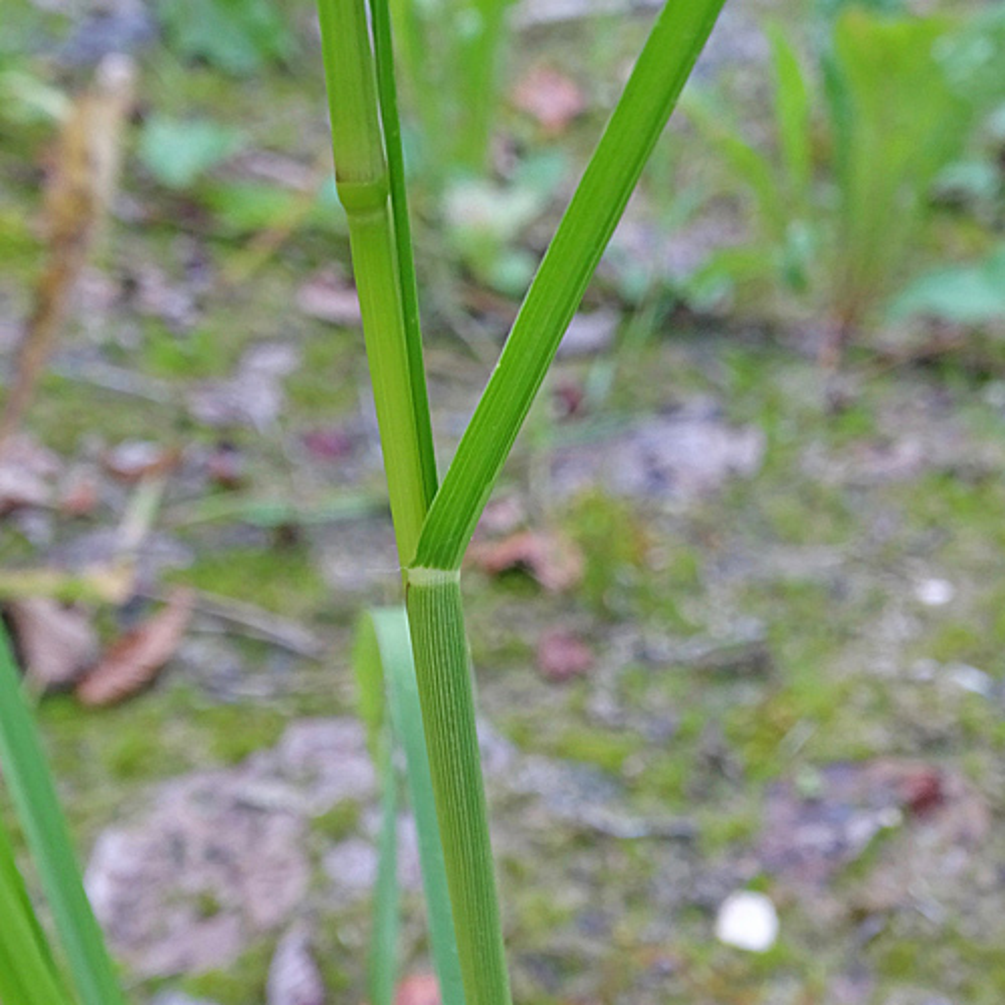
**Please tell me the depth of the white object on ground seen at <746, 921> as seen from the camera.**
360 millimeters, roughly.

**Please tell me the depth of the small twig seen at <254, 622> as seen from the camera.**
426 millimeters, roughly.

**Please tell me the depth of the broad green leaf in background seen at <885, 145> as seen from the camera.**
511 millimeters, roughly.

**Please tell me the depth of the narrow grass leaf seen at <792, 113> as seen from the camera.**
514 millimeters, roughly.

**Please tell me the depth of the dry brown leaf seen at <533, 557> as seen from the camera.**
449 millimeters, roughly.

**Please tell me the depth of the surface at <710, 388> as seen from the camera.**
523 millimeters, roughly.

